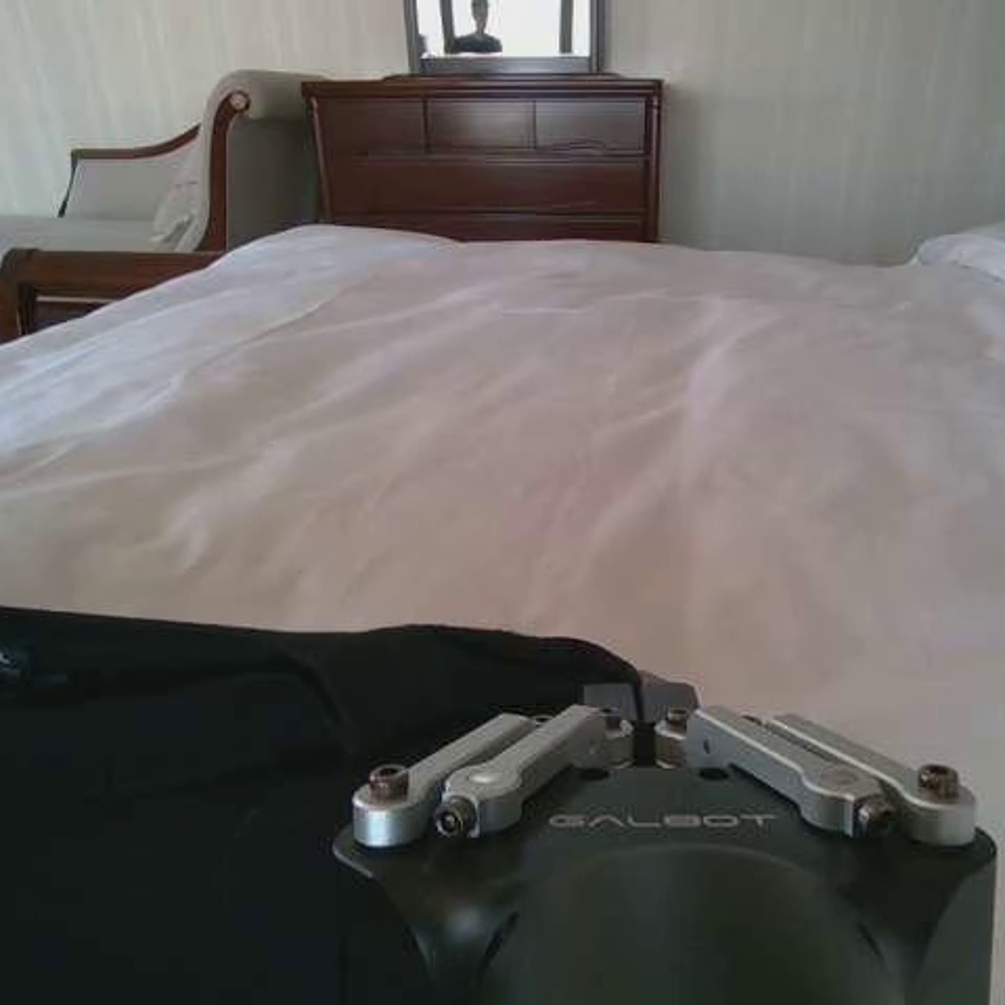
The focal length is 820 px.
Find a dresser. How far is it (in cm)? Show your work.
Position in the image: (470, 158)
Opposite edges: (319, 158), (658, 158)
Size in pixels = 658 − 319 = 339 px
Physical size ≈ 109.0 cm
Distance = focal length × physical size ÷ size in pixels = 820 × 109.0 ÷ 339 = 263.7 cm
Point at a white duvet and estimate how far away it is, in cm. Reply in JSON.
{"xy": [899, 507], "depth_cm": 44.5}
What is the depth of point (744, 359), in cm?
66.5
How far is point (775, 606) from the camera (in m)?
0.368
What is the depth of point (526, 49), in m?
2.845
